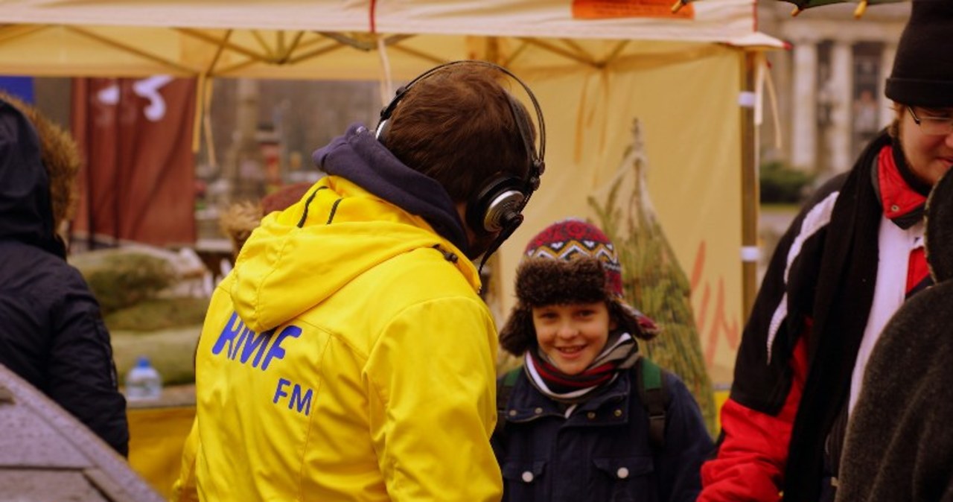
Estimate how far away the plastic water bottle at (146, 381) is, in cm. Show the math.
Endpoints: (144, 356), (144, 401)
Real size ~ 24.0 cm
Size in the image = 401 - 356 = 45 px
Focal length ~ 1460 px
Depth = focal length * real size / size in the image = 1460 * 24.0 / 45 = 778.7 cm
